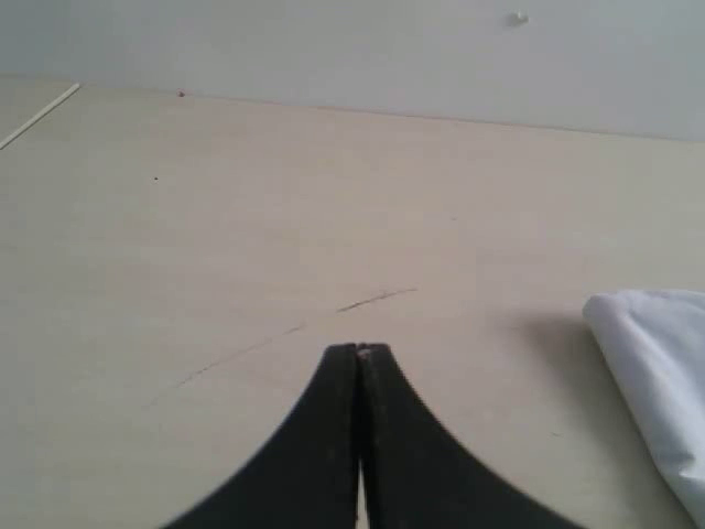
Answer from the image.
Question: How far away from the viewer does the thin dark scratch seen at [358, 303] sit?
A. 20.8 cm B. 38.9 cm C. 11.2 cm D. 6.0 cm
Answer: B

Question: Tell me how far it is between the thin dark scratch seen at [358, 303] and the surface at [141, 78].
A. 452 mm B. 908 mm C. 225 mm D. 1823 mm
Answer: A

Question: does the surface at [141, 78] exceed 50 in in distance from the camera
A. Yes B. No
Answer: B

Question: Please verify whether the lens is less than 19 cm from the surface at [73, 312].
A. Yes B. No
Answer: B

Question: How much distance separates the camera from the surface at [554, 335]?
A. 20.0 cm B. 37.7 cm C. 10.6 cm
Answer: B

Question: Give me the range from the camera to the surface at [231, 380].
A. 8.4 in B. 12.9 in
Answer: B

